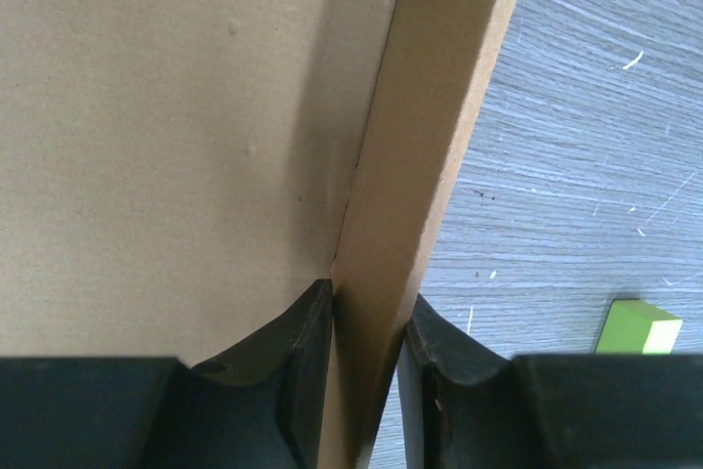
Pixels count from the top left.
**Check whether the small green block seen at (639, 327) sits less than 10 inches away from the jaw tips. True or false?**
True

